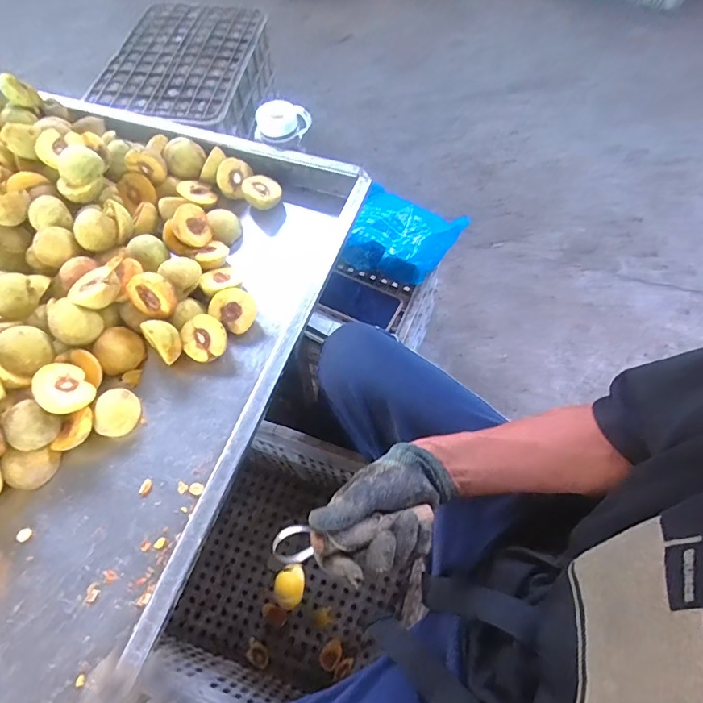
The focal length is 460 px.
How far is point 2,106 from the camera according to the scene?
770mm

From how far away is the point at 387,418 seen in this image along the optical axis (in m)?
0.511

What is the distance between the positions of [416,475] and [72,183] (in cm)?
62.6

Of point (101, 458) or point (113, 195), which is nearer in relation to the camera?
point (101, 458)

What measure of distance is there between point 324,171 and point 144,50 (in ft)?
2.623

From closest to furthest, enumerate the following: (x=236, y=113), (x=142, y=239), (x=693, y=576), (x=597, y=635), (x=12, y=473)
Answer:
(x=693, y=576) → (x=597, y=635) → (x=12, y=473) → (x=142, y=239) → (x=236, y=113)

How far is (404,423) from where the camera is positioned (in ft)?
1.671

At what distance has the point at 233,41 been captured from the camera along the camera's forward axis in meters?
1.199

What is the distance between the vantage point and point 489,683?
1.300 ft

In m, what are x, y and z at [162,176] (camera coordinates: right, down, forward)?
(-0.296, -0.274, 0.726)

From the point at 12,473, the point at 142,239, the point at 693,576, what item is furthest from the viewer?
the point at 142,239

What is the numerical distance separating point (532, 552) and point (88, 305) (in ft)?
1.881

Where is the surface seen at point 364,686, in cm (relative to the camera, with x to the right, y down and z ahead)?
(1.3, 31.8, 44.0)

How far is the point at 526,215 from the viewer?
4.003 feet

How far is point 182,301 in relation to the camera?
62.1cm

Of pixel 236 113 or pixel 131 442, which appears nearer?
pixel 131 442

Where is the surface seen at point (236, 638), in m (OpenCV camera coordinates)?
(-0.194, 0.484, 0.784)

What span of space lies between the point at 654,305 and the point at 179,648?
3.943 feet

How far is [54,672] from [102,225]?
1.727 feet

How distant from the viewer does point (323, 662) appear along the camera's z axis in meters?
0.768

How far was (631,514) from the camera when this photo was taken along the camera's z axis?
33.1 cm

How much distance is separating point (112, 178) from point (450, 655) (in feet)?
2.601

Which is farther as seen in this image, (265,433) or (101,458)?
(265,433)
